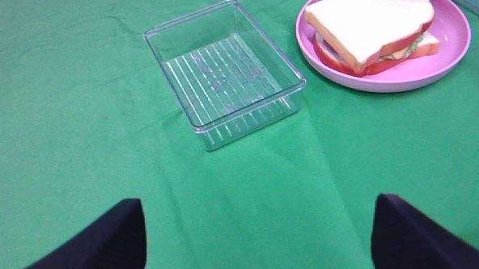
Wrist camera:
The plate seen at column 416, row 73, left or right of the fingertips, and how much?
[A] 0.197 m right [B] 0.197 m left
[A] 0.197 m right
In the gripper's own coordinates, how far up or down is the bread slice seen at column 373, row 19 from its approach axis?
0.013 m up
I need to center on the bread slice seen at column 373, row 19. Shift left or right?
[A] left [B] right
[B] right
